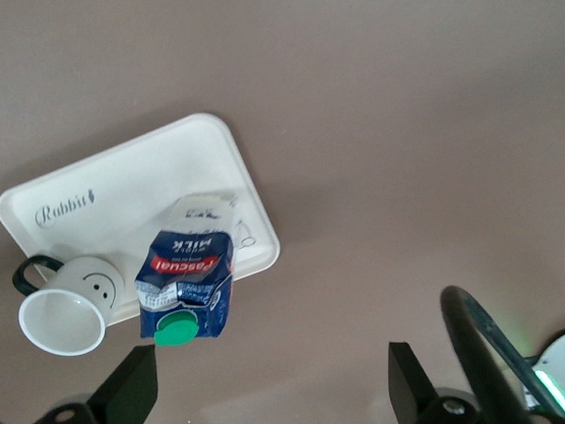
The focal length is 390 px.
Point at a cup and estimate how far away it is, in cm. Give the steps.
Position in the image: (64, 316)
Opposite edges: (66, 355), (68, 261)
Span in the image = √((68 - 66)² + (355 - 261)²) = 94 px
Actual span ≈ 11.2 cm
Depth = focal length · actual span / span in the image = 390 · 11.2 / 94 = 46.5 cm
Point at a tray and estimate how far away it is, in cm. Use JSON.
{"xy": [103, 206], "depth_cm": 48.8}
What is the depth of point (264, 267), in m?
0.529
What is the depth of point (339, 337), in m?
0.597
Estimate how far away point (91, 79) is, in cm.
43.7
